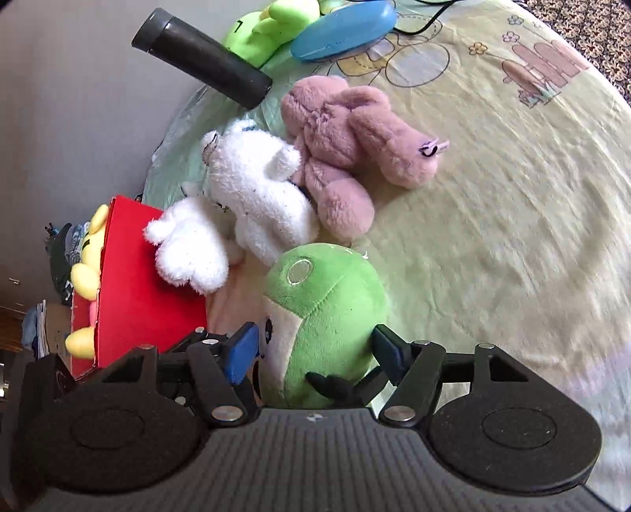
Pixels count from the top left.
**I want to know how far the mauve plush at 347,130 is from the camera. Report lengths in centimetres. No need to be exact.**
Maybe 20 cm.

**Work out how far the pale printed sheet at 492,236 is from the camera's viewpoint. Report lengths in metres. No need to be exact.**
Close to 0.16 m.

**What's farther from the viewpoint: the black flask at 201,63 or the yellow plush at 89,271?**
The black flask is further away.

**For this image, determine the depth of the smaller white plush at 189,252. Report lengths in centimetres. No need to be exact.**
About 25 cm.

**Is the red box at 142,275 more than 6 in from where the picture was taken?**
yes

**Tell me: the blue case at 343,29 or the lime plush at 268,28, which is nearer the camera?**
That would be the blue case.

